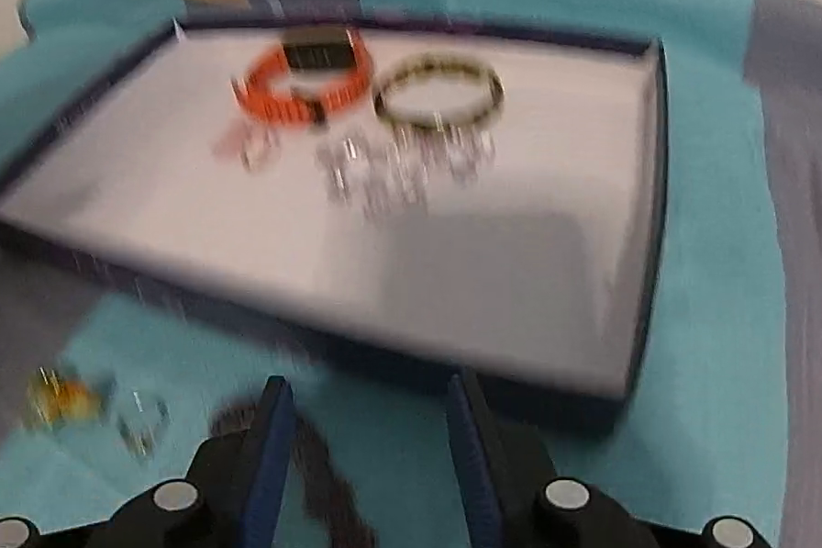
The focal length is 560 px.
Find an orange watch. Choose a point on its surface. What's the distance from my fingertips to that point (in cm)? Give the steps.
Where the fingertips would meet: pixel (372, 406), depth ≈ 12.9 cm
Orange watch: pixel (316, 50), depth ≈ 29.0 cm
Ahead = object depth - fingertip depth = 29.0 - 12.9 = 16.1 cm
Right of the fingertips ≈ -2.9 cm
Down from the fingertips ≈ -14.6 cm
Straight-line distance = sqrt(ahead^2 + right^2 + down^2) = sqrt(16.1^2 + (-2.9)^2 + (-14.6)^2) = 21.9 cm
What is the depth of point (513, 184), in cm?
21.9
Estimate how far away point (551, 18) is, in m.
0.31
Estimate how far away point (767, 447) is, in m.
0.13
